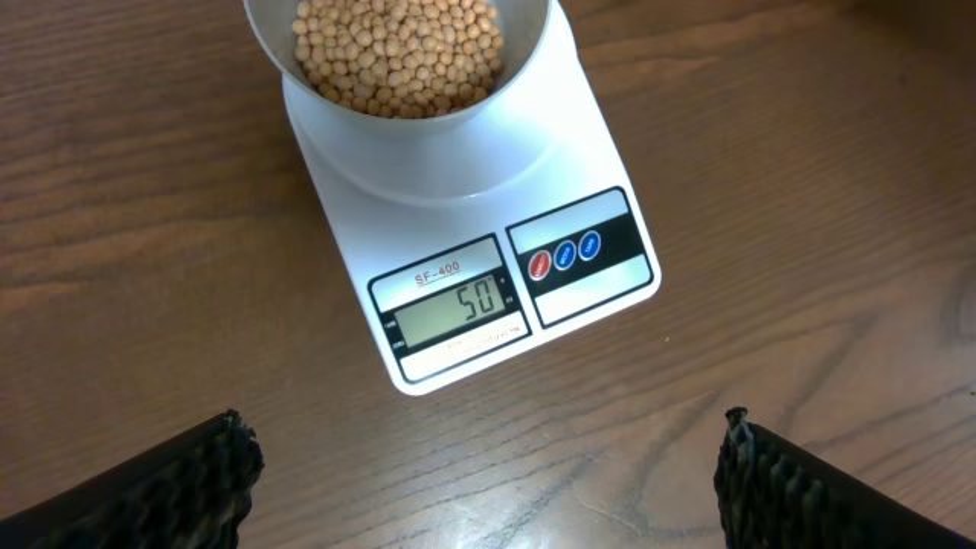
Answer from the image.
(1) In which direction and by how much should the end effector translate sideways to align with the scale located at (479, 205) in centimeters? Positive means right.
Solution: -0.6
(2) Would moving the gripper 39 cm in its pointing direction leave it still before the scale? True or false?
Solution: False
